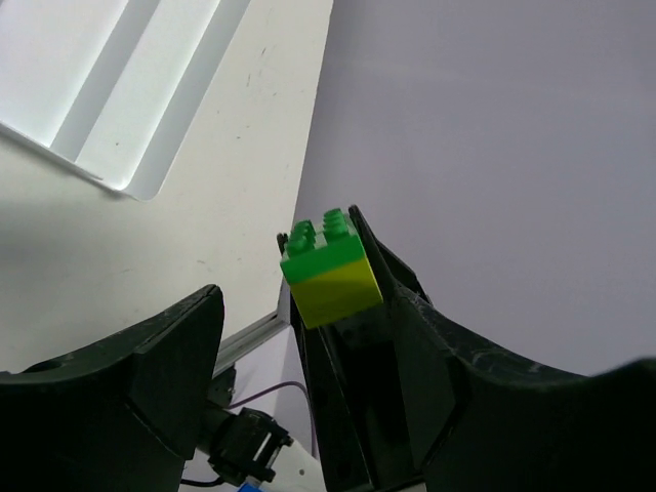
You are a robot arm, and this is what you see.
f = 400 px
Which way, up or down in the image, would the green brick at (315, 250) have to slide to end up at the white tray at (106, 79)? up
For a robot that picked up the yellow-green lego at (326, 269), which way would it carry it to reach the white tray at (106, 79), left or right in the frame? left
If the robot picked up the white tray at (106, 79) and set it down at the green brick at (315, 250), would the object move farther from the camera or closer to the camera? closer
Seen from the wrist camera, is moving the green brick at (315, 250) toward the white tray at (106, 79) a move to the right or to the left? left
